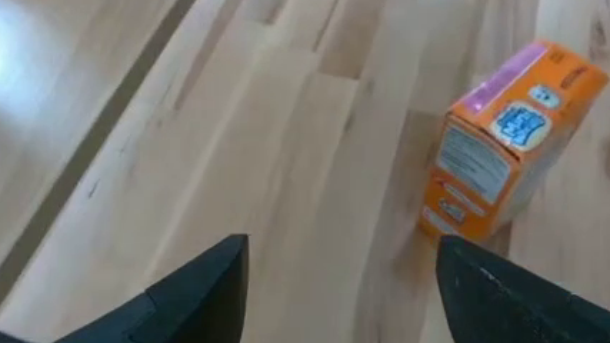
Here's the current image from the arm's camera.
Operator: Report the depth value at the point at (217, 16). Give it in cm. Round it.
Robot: 44 cm
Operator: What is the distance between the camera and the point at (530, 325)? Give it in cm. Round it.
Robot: 7 cm
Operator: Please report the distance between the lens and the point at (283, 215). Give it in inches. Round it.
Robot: 13 in
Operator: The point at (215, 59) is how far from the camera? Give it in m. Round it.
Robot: 0.41 m
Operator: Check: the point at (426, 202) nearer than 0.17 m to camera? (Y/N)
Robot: N
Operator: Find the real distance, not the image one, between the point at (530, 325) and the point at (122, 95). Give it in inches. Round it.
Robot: 7 in
